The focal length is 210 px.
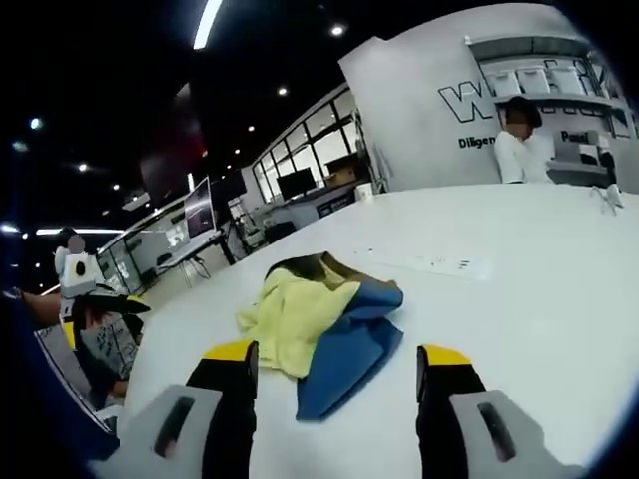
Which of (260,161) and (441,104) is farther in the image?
(260,161)

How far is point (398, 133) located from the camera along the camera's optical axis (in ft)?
7.446

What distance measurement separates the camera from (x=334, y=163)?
3.680 metres

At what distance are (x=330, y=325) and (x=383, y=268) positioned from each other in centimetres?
17.4

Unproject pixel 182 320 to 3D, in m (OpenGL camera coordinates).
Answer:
(-0.383, -0.180, -0.416)

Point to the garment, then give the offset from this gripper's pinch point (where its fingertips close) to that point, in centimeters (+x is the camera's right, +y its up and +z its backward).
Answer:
(320, 323), offset (-2.4, -2.6, -9.5)

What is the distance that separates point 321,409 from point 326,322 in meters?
0.097

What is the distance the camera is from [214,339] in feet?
1.007

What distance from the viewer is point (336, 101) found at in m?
3.281

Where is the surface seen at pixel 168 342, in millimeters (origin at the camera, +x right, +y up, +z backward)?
(-366, -206, -330)

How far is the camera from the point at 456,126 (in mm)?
1784

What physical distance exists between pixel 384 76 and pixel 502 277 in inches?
112.29

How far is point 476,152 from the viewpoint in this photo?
1.776 metres

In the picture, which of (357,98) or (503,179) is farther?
(357,98)

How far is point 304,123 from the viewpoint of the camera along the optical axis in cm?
407.9

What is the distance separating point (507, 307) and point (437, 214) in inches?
15.90

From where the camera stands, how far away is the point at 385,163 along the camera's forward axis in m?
2.549
